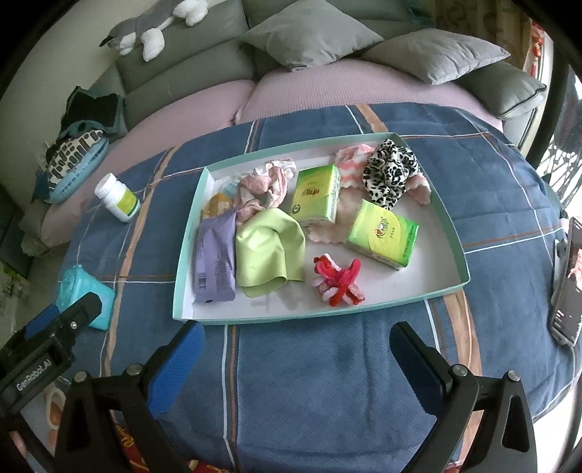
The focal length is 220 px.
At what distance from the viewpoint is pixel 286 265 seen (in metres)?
0.221

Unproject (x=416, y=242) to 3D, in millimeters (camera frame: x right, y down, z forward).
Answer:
(129, -15, 212)

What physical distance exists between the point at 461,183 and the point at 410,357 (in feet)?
0.878

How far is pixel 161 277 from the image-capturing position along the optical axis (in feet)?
0.859

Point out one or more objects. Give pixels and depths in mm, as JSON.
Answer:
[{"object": "teal plastic box", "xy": [104, 296], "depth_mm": 249}, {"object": "pale green-rimmed tray", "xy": [449, 233], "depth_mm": 188}, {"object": "green cloth", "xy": [271, 251], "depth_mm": 226}, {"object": "purple packet", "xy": [215, 257], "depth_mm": 229}, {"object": "white pill bottle", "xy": [118, 198], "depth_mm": 308}, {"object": "leopard scrunchie", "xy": [391, 171], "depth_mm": 201}]

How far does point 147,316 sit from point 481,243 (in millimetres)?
416

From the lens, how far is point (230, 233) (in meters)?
0.223

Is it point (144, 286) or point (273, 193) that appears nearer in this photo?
point (273, 193)

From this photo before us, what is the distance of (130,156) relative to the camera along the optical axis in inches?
21.43

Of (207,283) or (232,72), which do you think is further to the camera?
(232,72)

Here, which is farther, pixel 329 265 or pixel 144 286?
pixel 144 286

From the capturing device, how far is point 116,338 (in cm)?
22.9

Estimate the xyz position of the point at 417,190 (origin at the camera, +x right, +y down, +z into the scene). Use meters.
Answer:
(0.142, -0.077, 0.225)

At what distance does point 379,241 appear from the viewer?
193mm

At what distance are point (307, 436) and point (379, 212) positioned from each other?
0.215 meters

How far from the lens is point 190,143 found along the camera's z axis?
0.423 meters

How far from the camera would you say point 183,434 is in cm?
15.8

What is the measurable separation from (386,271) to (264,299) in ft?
0.410
